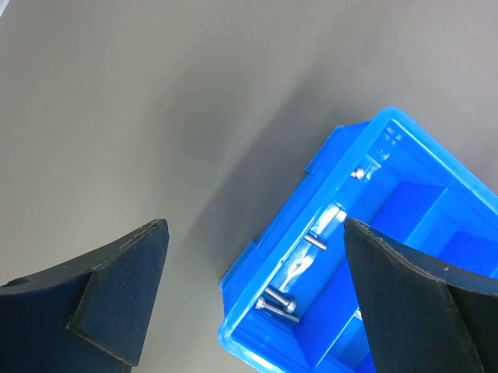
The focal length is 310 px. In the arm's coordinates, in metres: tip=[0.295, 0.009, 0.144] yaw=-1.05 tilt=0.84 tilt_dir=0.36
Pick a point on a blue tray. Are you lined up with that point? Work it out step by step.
Blue tray: pixel (410, 189)
Going straight down, the gripper lands at: (230, 202)
Offset right in the picture ≈ 0.157 m
Offset up in the picture ≈ 0.011 m
Picture right, in the arm's axes = (cos(yaw), sin(yaw)) = (cos(-1.05), sin(-1.05)) = (0.498, -0.867)
Picture up, in the arm's axes = (-sin(yaw), cos(yaw)) = (0.867, 0.498)
Move = offset right · picture right + offset up · picture up = 0.157 · (0.498, -0.867) + 0.011 · (0.867, 0.498) = (0.088, -0.131) m
Target = tip + move = (0.295, 0.009) + (0.088, -0.131) = (0.383, -0.122) m
Length of the move = √(0.088² + (-0.131)²) = 0.158 m
Lined up (within 0.02 m)? 0.158 ≥ 0.02, so no
